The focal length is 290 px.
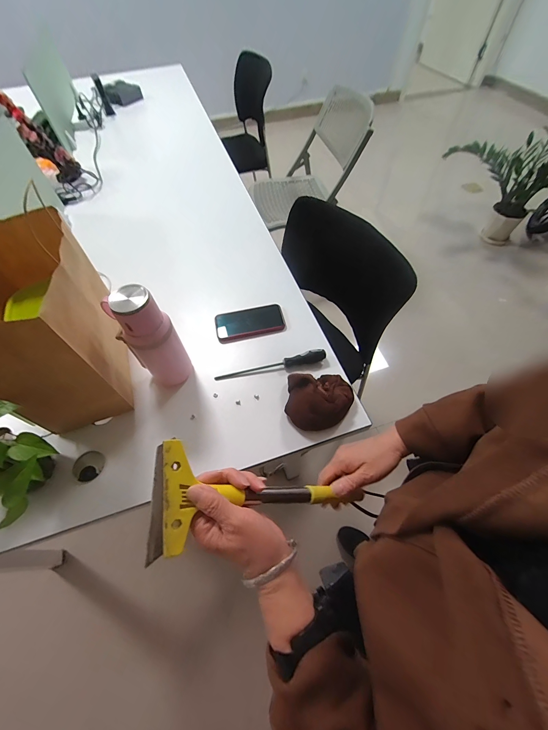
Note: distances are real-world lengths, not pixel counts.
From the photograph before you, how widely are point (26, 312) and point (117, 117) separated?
136.9 centimetres

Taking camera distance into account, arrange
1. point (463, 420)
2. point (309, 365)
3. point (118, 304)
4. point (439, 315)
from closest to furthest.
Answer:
point (463, 420) < point (118, 304) < point (309, 365) < point (439, 315)

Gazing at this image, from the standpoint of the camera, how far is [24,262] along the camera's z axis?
545mm

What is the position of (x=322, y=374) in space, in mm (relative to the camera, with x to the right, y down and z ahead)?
(101, 19, 607)

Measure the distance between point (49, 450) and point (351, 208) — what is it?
2.46 metres

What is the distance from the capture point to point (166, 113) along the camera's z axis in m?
1.40

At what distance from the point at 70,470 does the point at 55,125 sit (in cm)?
125.6

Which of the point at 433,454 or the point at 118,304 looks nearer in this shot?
the point at 433,454

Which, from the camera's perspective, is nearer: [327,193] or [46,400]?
[46,400]

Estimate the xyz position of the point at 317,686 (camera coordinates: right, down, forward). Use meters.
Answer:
(0.034, 0.254, 0.231)

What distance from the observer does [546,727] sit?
0.12 m

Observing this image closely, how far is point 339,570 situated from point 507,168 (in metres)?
2.13

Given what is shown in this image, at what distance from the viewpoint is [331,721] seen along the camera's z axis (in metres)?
0.22

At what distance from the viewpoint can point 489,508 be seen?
0.590ft

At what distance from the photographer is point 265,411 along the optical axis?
579 mm

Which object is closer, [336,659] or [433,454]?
[336,659]

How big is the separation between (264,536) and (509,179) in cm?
217.3

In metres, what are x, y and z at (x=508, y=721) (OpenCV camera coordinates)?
(0.101, 0.155, 0.127)

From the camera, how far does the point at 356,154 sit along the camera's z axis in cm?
118.6

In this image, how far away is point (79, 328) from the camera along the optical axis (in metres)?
0.45

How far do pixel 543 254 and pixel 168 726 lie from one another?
305.1cm

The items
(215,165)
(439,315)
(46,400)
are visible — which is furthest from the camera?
(439,315)

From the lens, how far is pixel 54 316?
0.39 metres
